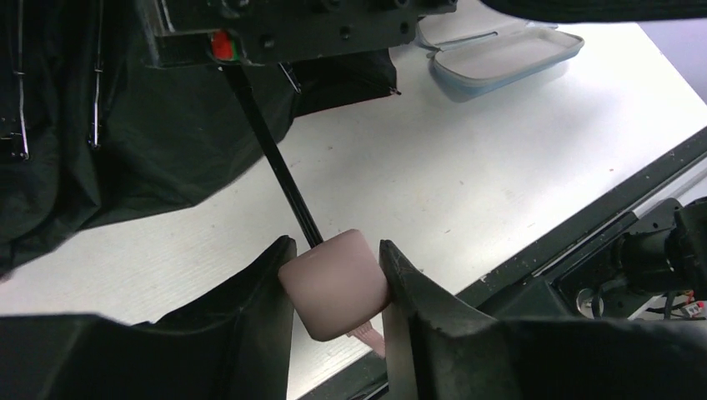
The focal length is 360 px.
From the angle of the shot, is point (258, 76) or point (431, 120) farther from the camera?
point (431, 120)

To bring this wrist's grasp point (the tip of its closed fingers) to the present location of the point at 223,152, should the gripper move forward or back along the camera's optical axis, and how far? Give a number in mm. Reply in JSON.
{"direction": "forward", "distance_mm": 173}

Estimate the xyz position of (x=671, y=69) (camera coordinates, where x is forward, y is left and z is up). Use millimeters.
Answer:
(485, -435, 184)

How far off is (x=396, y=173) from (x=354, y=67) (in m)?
0.121

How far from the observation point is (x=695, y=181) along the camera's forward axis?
1.445 feet

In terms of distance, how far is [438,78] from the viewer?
1.398ft

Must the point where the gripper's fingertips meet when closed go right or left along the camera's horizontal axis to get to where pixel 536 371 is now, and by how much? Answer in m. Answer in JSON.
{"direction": "right", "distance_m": 0.021}

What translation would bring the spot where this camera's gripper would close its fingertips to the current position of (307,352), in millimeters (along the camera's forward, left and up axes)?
(172, 35, -115)

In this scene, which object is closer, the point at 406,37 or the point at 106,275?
the point at 406,37

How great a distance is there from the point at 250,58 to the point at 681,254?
1.290 ft

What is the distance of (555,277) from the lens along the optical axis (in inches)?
14.85

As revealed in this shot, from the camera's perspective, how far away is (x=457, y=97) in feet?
1.385

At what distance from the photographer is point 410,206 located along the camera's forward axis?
1.231 feet

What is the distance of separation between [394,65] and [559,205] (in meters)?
0.247

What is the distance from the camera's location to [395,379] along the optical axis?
95 millimetres

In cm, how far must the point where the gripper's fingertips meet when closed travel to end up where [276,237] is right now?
20.9

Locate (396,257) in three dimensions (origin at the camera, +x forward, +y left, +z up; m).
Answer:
(0.119, -0.015, -0.017)

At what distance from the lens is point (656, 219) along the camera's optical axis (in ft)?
1.335

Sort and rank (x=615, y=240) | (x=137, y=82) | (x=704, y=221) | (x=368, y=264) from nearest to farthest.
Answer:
(x=368, y=264) < (x=137, y=82) < (x=704, y=221) < (x=615, y=240)

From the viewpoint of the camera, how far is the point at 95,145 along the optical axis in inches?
11.08

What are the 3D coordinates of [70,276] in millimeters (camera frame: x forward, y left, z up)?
(311, 245, -63)

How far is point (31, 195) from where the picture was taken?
11.02 inches

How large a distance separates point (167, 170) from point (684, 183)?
1.911 feet

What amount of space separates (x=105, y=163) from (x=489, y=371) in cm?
35.7

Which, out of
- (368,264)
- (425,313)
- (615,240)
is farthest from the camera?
(615,240)

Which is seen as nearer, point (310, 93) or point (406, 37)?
point (406, 37)

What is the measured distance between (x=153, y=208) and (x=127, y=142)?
76 mm
